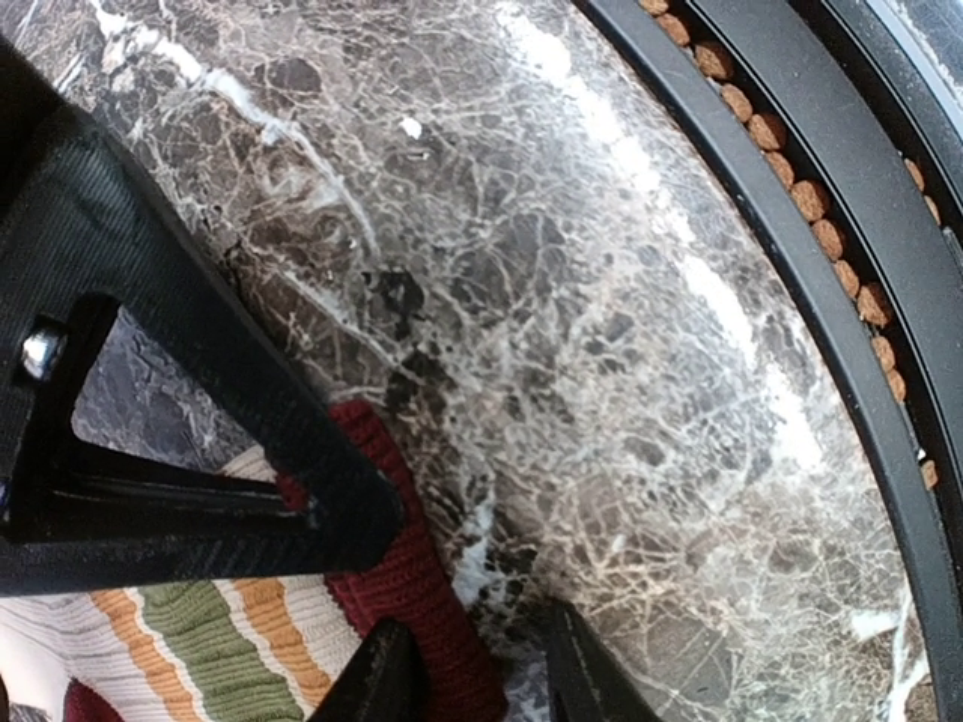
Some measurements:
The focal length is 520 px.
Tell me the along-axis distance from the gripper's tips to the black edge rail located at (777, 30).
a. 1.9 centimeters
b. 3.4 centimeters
b.
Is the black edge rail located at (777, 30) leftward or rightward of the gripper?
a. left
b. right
b.
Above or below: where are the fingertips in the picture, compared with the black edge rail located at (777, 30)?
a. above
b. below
b.
